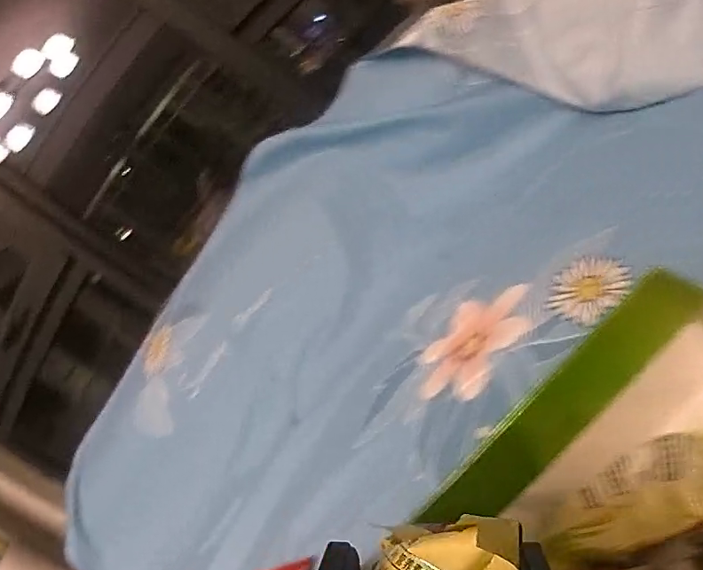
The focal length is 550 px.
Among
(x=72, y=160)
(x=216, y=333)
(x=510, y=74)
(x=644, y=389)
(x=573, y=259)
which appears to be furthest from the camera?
(x=72, y=160)

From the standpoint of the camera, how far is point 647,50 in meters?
0.41

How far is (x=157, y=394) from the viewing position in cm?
68.9

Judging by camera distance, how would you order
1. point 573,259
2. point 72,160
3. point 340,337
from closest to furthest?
point 573,259, point 340,337, point 72,160

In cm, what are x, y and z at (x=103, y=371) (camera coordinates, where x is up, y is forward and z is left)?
(-19.5, 134.4, 66.3)

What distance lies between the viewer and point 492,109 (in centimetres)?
54.4

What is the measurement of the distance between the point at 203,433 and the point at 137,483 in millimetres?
151

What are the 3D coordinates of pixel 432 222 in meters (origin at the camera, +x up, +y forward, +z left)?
(0.067, 0.575, -0.084)

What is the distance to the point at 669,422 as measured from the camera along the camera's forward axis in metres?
0.21

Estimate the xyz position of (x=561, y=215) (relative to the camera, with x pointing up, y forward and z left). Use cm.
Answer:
(6.1, 42.1, -16.6)

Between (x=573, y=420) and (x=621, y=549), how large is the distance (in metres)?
0.07

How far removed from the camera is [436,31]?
1.728 feet

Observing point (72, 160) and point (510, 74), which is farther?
point (72, 160)

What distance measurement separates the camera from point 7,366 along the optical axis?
49.64 inches

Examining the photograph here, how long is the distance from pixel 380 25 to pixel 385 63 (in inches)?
30.67

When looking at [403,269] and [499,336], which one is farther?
[403,269]

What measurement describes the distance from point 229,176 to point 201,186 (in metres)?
0.07

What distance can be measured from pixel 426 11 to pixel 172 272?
96.5 cm

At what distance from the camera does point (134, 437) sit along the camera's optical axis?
0.70 metres

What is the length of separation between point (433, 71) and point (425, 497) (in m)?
0.44

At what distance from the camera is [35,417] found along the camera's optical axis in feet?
4.37

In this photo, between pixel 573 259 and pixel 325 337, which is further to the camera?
pixel 325 337

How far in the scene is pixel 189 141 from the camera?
4.195 feet
